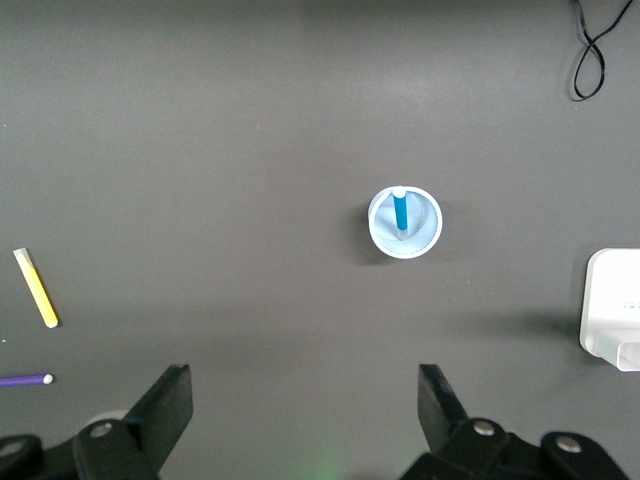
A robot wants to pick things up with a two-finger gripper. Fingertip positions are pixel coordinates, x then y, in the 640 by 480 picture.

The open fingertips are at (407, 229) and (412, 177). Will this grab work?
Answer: Yes

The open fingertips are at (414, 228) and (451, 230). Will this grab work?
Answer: Yes

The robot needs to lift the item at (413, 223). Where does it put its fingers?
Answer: [[374, 249], [396, 182]]

